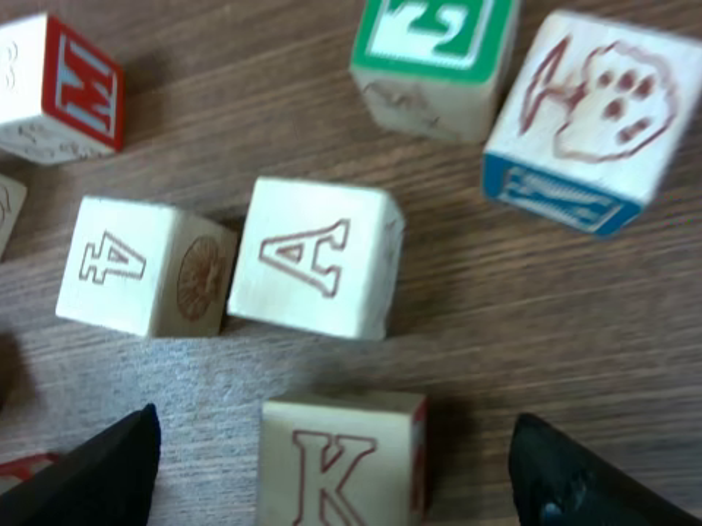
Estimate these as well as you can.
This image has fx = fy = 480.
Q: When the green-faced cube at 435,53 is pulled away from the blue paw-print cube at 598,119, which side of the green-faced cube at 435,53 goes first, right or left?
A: left
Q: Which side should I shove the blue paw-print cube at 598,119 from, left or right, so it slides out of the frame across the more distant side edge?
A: right
